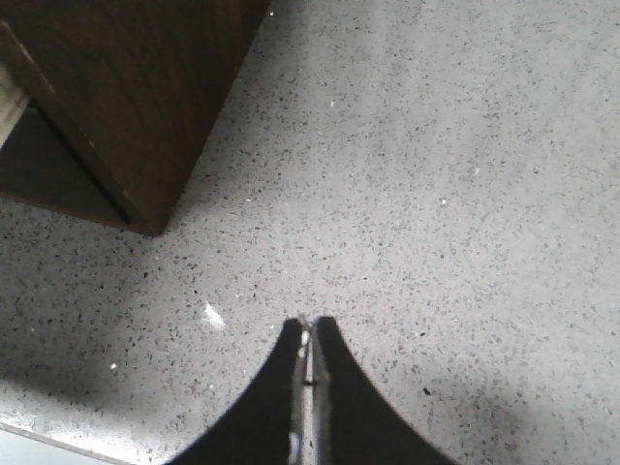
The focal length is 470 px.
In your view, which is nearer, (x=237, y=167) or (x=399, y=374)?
(x=399, y=374)

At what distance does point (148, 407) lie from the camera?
23.9 centimetres

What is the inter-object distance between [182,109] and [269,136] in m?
0.07

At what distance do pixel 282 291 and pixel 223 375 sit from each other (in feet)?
0.17

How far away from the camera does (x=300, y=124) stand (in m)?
0.32

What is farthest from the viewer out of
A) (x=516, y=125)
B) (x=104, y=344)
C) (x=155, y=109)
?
(x=516, y=125)

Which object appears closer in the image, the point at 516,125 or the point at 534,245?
the point at 534,245

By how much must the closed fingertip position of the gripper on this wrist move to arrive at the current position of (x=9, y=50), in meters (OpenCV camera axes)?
(-0.095, -0.085, 0.031)

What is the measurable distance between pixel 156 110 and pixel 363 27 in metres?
0.19

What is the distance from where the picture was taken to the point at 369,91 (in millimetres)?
327

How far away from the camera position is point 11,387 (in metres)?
0.24

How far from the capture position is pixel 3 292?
26.7 centimetres

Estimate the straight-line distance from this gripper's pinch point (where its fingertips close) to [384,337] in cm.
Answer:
14.2

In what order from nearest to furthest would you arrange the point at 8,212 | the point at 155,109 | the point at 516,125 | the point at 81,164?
the point at 81,164 < the point at 155,109 < the point at 8,212 < the point at 516,125

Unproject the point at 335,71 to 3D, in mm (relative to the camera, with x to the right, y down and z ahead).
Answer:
(16, -107, 336)

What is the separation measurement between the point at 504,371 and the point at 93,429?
0.21 m

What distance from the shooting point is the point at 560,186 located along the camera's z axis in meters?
0.29

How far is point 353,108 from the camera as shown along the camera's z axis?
32.1 centimetres

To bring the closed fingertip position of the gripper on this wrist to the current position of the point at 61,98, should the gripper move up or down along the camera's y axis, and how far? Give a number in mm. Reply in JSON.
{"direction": "up", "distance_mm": 75}

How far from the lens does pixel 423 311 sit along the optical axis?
257 mm

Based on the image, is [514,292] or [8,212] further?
[8,212]

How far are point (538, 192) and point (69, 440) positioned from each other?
0.947 ft

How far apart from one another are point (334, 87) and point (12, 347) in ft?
0.81

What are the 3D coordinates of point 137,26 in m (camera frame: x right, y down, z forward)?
(-0.074, -0.082, 0.201)

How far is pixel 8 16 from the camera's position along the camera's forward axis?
0.455ft

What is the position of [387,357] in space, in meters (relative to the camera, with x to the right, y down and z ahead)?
(0.038, 0.070, 0.247)

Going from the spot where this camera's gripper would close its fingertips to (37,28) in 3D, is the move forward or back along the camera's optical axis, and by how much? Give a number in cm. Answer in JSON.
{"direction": "forward", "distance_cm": 3.3}
